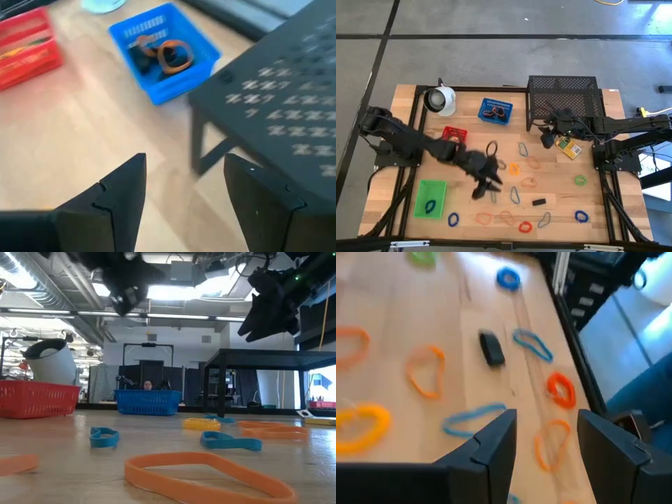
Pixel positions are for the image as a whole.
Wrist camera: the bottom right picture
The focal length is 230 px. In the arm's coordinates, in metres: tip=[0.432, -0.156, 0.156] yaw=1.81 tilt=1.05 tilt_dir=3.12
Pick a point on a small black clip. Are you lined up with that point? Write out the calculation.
Small black clip: pixel (491, 348)
Spot straight below the gripper: (473, 487)
Error right in the picture ≈ -0.003 m
Error up in the picture ≈ 0.172 m
Picture right, in the arm's axes = (cos(yaw), sin(yaw)) = (cos(1.81), sin(1.81)) = (-0.237, 0.972)
Picture up, in the arm's axes = (-sin(yaw), cos(yaw)) = (-0.972, -0.237)
Move = error right × picture right + error up × picture up = -0.003 × (-0.237, 0.972) + 0.172 × (-0.972, -0.237) = (-0.166, -0.044) m
Goal = tip + move = (0.432, -0.156) + (-0.166, -0.044) = (0.266, -0.200) m
Length of the move = √((-0.166)² + (-0.044)²) = 0.172 m
Lined up (within 0.02 m)? 0.172 ≥ 0.02, so no
